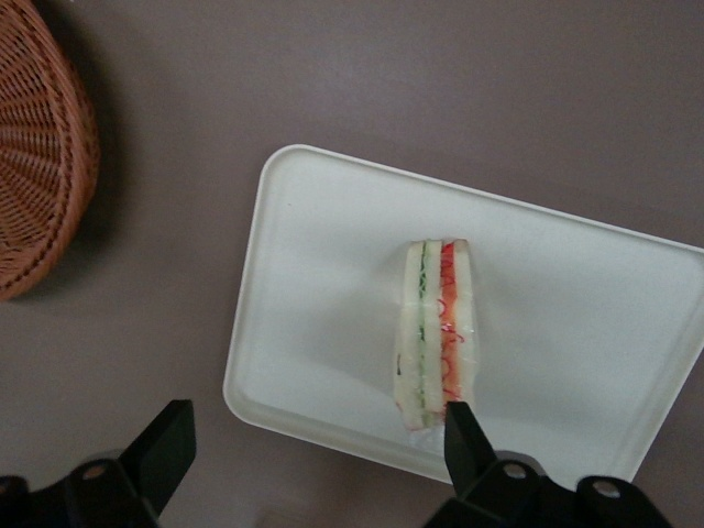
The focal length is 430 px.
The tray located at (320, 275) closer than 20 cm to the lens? nope
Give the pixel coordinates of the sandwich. (435, 331)
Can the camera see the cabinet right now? nope
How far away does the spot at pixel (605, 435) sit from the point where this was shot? roughly 37.5 cm
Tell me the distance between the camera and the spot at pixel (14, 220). roughly 38.5 cm
